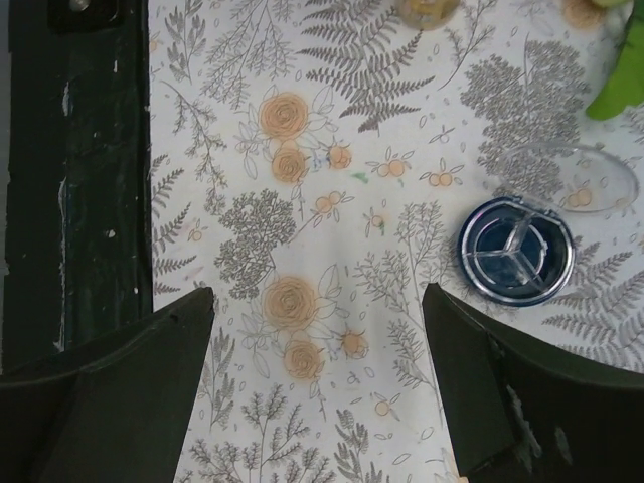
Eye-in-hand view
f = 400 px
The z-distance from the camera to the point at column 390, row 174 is 11.6 in.
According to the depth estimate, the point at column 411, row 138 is 11.7 in from the camera.
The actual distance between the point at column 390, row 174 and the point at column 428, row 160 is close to 1.1 in.
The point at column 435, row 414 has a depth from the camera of 10.5 in.
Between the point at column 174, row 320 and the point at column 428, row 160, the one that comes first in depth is the point at column 174, row 320.
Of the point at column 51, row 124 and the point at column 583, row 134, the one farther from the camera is the point at column 51, row 124.
